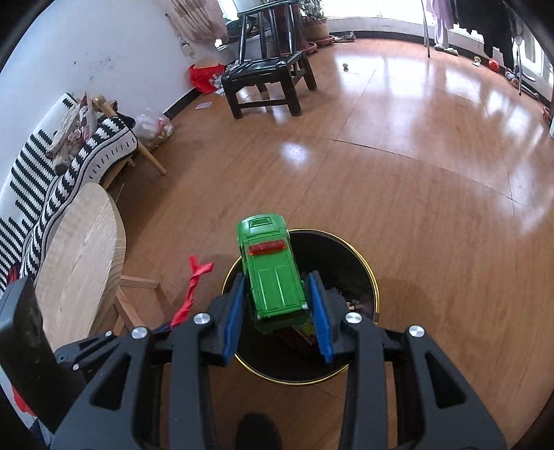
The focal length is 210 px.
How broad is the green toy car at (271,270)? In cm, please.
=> Maybe 2.8 centimetres.
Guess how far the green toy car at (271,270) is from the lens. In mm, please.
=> Around 117 millimetres.
